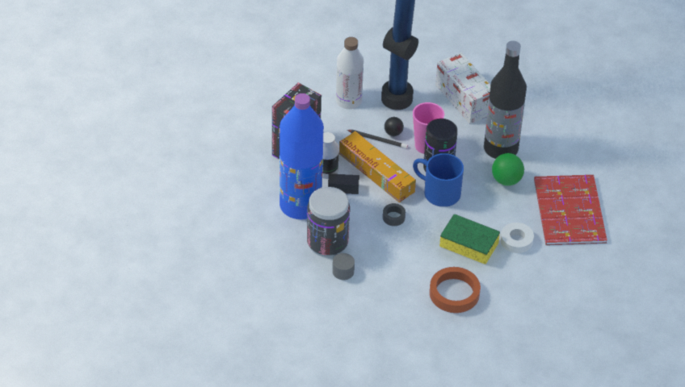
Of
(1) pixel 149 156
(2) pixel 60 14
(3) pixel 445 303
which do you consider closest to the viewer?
(3) pixel 445 303

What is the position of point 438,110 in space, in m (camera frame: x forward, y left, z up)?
(4.351, -0.203, 0.178)

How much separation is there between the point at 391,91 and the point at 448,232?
0.419 metres

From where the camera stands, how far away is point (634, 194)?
432.4 centimetres

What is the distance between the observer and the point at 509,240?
4202 millimetres

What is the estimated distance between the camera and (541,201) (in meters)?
4.290

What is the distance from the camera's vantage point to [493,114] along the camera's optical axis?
4.296 m

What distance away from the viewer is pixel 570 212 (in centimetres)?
427.3

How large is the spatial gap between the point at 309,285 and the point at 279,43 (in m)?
0.709

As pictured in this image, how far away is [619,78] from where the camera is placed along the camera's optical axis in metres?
4.560

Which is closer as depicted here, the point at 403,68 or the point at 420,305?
the point at 420,305

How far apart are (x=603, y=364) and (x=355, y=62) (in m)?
0.862

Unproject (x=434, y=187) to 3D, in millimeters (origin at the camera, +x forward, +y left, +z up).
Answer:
(4251, -190, 13)

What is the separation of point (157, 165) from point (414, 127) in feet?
1.812

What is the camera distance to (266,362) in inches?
157.37

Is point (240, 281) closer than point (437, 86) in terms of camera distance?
Yes

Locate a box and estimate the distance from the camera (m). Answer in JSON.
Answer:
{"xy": [464, 87], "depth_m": 4.426}

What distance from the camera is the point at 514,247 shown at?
4194mm
